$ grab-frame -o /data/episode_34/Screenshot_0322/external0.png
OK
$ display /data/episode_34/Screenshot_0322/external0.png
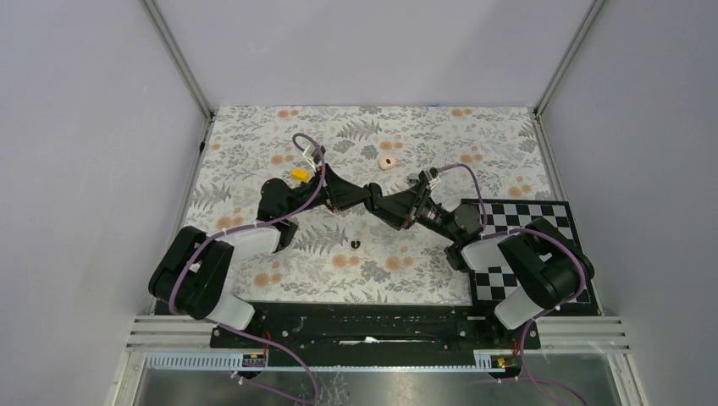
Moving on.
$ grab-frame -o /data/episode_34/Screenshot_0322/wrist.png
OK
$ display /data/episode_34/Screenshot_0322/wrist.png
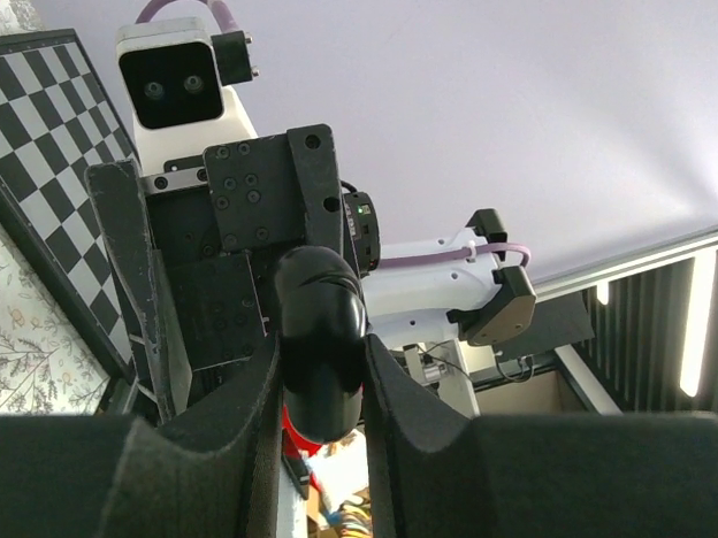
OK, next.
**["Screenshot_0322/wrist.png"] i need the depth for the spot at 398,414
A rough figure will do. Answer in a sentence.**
The camera is separated from the spot at 398,414 by 3 inches.

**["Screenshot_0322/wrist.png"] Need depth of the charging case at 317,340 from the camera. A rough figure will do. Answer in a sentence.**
Measured from the camera, the charging case at 317,340 is 5 inches away.

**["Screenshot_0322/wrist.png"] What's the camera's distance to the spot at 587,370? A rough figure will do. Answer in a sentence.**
By my estimate, the spot at 587,370 is 187 inches from the camera.

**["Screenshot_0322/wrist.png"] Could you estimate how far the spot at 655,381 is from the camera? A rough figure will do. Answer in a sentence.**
Looking through the camera, the spot at 655,381 is about 157 inches away.

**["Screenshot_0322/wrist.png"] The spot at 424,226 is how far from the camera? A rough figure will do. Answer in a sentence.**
Relative to the camera, the spot at 424,226 sits at a depth of 33 inches.

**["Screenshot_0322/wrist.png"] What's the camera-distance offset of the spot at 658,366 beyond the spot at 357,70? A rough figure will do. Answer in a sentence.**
Depth-wise, the spot at 658,366 exceeds the spot at 357,70 by 127 inches.

